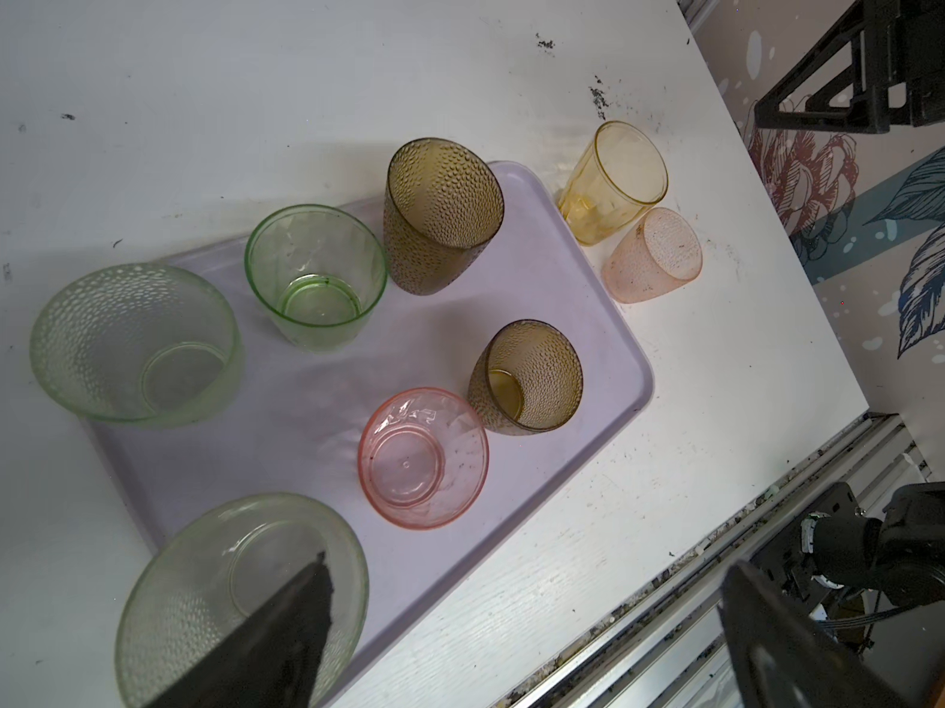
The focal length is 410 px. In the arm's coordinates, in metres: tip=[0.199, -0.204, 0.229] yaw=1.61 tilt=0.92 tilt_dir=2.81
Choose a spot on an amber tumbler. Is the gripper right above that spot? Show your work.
Amber tumbler: pixel (445, 196)
Spot straight below the gripper: (385, 542)
Offset right in the picture ≈ 0.009 m
Offset up in the picture ≈ 0.233 m
Picture right, in the arm's axes = (cos(yaw), sin(yaw)) = (cos(1.61), sin(1.61)) = (-0.039, 0.999)
Picture up, in the arm's axes = (-sin(yaw), cos(yaw)) = (-0.999, -0.039)
Move = offset right · picture right + offset up · picture up = 0.009 · (-0.039, 0.999) + 0.233 · (-0.999, -0.039) = (-0.233, 0.000) m
New position = tip + move = (0.199, -0.204) + (-0.233, 0.000) = (-0.034, -0.204) m
Distance to move = √((-0.233)² + 0.000²) = 0.233 m
Lined up (within 0.02 m)? 0.233 ≥ 0.02, so no
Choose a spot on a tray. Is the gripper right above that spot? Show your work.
Tray: pixel (281, 440)
Spot straight below the gripper: (385, 542)
Offset right in the picture ≈ -0.073 m
Offset up in the picture ≈ 0.060 m
Picture right, in the arm's axes = (cos(yaw), sin(yaw)) = (cos(1.61), sin(1.61)) = (-0.039, 0.999)
Picture up, in the arm's axes = (-sin(yaw), cos(yaw)) = (-0.999, -0.039)
Move = offset right · picture right + offset up · picture up = -0.073 · (-0.039, 0.999) + 0.060 · (-0.999, -0.039) = (-0.057, -0.075) m
New position = tip + move = (0.199, -0.204) + (-0.057, -0.075) = (0.142, -0.279) m
Distance to move = √((-0.057)² + (-0.075)²) = 0.094 m
Lined up (within 0.02 m)? 0.094 ≥ 0.02, so no
